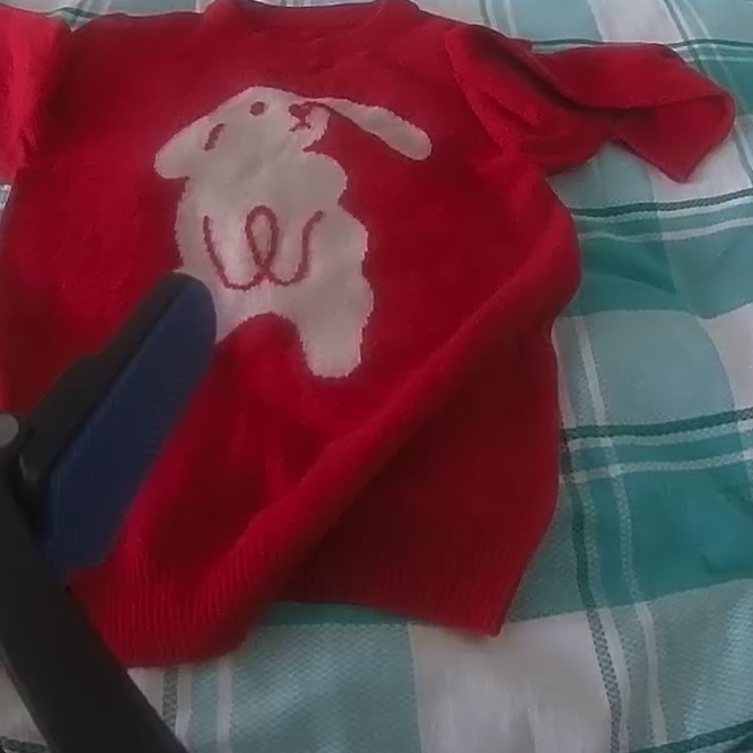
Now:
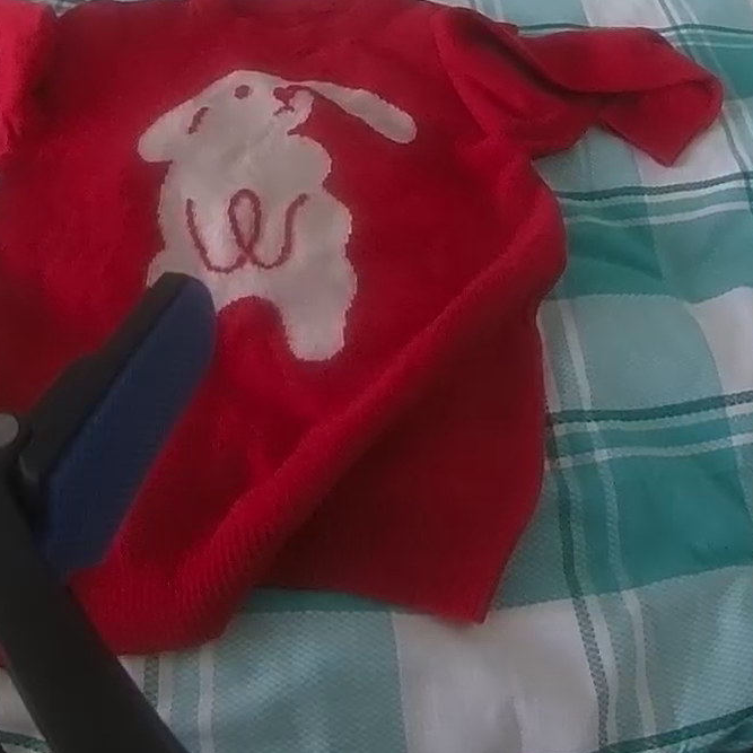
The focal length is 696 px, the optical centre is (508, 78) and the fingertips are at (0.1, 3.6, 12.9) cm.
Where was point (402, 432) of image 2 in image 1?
[419, 448]
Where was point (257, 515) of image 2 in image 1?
[276, 529]
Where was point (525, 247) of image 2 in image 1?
[541, 263]
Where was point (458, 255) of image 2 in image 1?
[474, 271]
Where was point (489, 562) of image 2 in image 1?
[504, 576]
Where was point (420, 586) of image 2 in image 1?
[436, 599]
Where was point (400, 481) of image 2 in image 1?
[417, 496]
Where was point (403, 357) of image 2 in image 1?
[420, 372]
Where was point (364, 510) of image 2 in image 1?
[381, 525]
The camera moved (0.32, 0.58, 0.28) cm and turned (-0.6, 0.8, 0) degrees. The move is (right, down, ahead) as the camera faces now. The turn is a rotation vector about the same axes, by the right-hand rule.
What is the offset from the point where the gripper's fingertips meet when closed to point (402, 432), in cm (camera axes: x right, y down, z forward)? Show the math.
Match in image 1: (419, 448)
Lens distortion: too large to triangulate
Depth ≈ 27.1 cm
Right of the camera ≈ -4.6 cm
Down from the camera ≈ 15.4 cm
From the fingertips = (right, down, depth) − fingertips = (-4.6, 15.4, 27.1) − (0.1, 3.6, 12.9) = (-4.7, 11.8, 14.2) cm
Between the fingers? no
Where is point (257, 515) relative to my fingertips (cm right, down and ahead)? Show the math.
Match in image 1: (276, 529)
Lens distortion: too large to triangulate
Depth ≈ 22.2 cm
Right of the camera ≈ -9.9 cm
Down from the camera ≈ 17.3 cm
From the fingertips = (right, down, depth) − fingertips = (-9.9, 17.3, 22.2) − (0.1, 3.6, 12.9) = (-10.0, 13.7, 9.3) cm
Between the fingers? no
